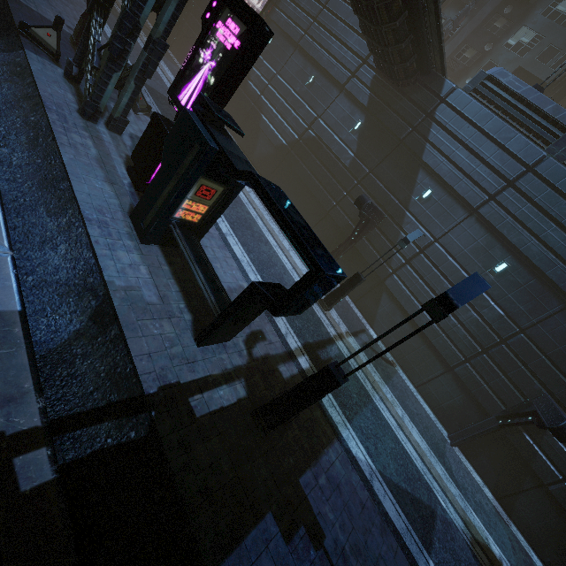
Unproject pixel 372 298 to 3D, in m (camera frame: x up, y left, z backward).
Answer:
(-0.97, -5.63, -17.73)

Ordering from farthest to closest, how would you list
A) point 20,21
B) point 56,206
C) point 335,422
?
point 20,21 > point 335,422 > point 56,206

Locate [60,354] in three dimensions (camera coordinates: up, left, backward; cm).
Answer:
(-142, 442, -562)

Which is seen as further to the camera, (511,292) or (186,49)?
(186,49)

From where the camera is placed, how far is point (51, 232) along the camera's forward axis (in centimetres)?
700

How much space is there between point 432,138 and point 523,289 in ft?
30.8

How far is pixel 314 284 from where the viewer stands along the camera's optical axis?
17.5 feet

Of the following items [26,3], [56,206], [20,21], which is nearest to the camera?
[56,206]

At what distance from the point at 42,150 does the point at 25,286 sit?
469 cm

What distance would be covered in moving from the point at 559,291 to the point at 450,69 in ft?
87.2

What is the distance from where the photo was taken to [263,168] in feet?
75.0

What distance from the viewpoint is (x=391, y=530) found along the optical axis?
7.64 metres

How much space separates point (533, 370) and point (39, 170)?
2068cm

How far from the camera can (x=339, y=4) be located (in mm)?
19484

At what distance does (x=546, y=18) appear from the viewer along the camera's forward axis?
24.4 meters

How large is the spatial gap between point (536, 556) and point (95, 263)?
21.7 m

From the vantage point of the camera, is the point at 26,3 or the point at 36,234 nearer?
the point at 36,234

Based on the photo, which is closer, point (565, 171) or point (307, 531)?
point (307, 531)

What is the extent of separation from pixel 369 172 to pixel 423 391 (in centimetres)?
1362

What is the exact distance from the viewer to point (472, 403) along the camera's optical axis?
48.3 feet

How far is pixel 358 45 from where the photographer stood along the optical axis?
18609mm

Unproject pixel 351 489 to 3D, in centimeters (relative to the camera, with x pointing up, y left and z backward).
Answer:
(-552, -183, -757)

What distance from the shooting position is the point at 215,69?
7.77 m
